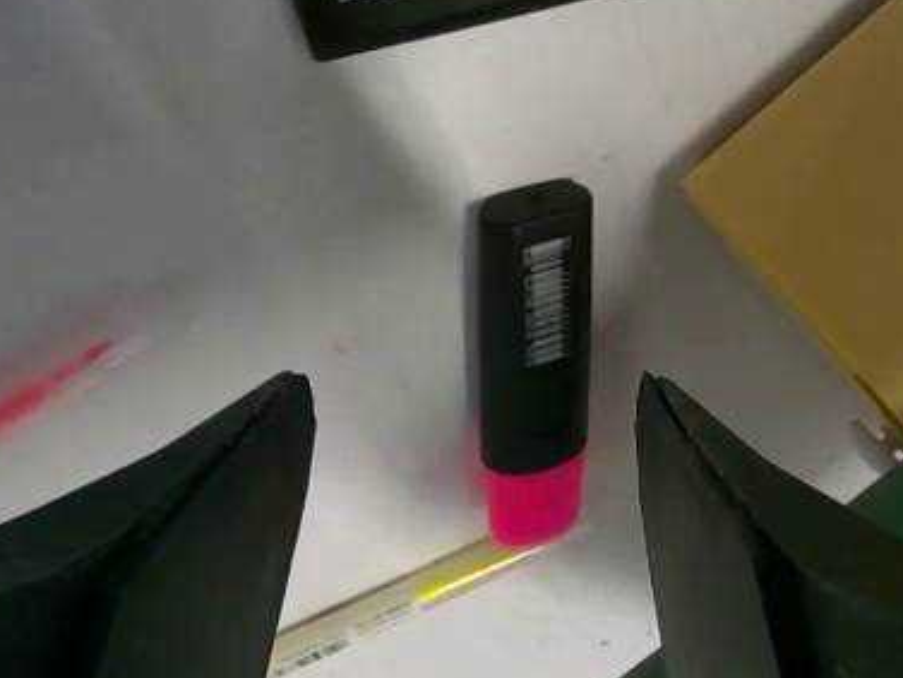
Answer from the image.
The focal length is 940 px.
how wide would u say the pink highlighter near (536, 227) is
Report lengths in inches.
Around 1.0 inches across.
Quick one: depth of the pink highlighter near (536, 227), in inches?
7.2 inches.
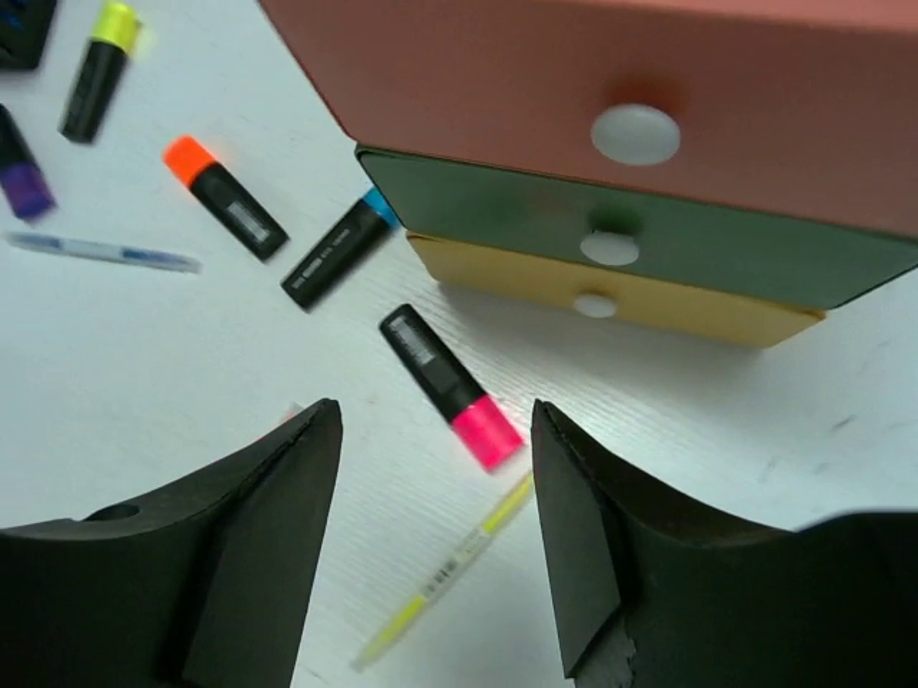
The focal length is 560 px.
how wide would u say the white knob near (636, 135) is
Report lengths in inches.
Around 0.8 inches across.
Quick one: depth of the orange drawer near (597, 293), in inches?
10.9 inches.
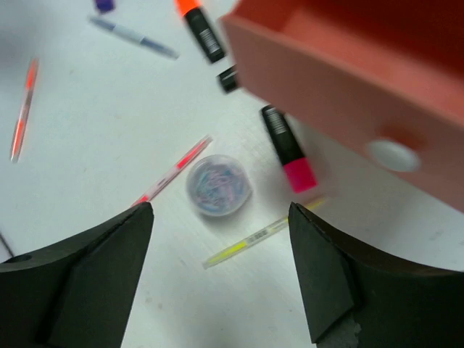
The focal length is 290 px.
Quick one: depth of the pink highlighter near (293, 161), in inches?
11.9 inches.
